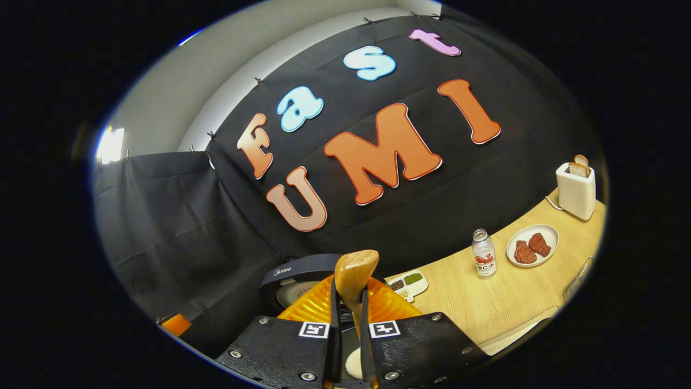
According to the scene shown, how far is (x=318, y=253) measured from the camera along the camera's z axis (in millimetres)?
903

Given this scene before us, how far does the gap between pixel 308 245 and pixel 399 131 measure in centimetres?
77.6

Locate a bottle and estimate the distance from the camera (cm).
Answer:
(483, 253), 33.8 cm

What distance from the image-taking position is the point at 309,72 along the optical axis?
1.995ft

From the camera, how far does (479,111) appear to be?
0.440 m

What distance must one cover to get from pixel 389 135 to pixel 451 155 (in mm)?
246

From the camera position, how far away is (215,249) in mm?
656

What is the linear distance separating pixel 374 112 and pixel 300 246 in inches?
33.64

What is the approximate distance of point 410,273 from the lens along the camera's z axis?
637 mm

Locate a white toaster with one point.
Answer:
(577, 186)

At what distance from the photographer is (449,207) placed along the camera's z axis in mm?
585

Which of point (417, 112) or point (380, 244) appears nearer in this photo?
point (417, 112)

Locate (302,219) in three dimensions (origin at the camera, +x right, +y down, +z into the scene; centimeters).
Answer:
(-21.9, 11.7, 83.4)

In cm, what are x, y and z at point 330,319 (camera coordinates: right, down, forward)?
(-0.9, 7.3, 7.1)

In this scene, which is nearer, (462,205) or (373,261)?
(373,261)

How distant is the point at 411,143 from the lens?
0.569 metres

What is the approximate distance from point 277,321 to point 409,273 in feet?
2.349

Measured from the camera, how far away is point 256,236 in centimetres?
92.1

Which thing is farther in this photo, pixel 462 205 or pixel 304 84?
pixel 304 84
